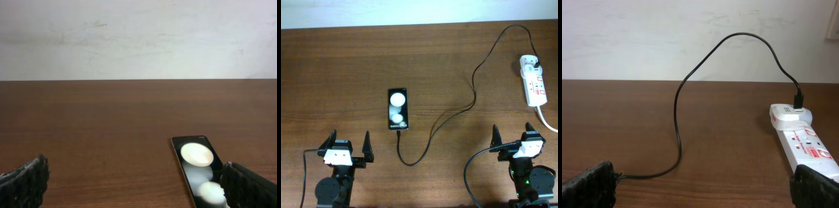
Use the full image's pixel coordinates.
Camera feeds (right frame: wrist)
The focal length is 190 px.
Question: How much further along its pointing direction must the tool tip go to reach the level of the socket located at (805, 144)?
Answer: around 0.190m

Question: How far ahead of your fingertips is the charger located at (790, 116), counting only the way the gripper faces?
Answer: around 0.228m

